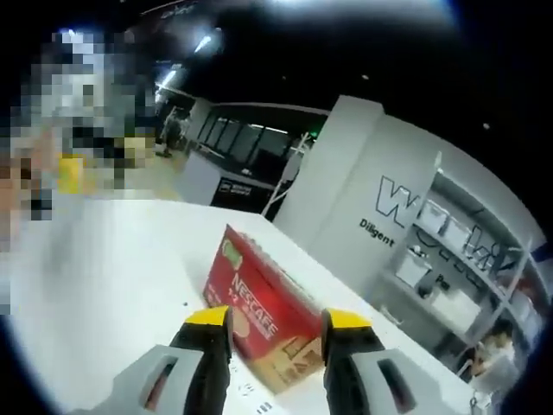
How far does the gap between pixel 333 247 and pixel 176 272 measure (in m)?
2.210

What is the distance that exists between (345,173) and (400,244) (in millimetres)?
1144

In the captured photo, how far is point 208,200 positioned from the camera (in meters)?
2.068

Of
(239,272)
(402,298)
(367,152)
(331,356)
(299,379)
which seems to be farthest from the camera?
(367,152)

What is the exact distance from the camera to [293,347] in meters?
0.178

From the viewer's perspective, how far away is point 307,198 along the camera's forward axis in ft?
7.891

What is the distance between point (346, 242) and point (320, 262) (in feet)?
1.487

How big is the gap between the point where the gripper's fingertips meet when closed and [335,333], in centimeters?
5.5

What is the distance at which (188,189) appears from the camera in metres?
2.375

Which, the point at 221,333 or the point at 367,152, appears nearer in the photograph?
the point at 221,333

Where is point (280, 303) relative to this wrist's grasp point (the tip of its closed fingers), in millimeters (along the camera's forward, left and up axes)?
(70, 8, -38)

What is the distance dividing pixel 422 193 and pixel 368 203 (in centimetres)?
72.9

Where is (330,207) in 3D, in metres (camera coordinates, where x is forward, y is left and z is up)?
(2.244, -0.678, 0.209)

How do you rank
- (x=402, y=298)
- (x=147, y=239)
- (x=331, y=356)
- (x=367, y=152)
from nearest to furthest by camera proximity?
(x=331, y=356)
(x=147, y=239)
(x=402, y=298)
(x=367, y=152)

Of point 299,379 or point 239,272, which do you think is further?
point 239,272

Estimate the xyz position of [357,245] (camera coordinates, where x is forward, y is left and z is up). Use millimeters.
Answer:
(2131, -1009, -283)

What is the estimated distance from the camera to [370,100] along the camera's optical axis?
1.837 meters

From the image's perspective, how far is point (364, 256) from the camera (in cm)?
206.6

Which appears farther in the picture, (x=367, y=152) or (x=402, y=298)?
(x=367, y=152)

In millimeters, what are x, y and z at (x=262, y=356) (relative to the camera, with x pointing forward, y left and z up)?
(208, 21, -189)

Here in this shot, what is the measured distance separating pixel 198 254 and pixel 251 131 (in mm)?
4285

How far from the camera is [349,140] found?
81.15 inches

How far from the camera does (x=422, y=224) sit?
1.236 meters

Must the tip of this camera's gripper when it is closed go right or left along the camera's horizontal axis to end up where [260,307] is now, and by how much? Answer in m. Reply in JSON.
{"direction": "left", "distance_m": 0.033}

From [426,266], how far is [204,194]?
8.297 feet

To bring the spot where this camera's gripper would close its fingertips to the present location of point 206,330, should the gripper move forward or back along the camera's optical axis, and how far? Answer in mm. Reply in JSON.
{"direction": "back", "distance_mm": 54}

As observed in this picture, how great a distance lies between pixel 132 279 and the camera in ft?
0.815
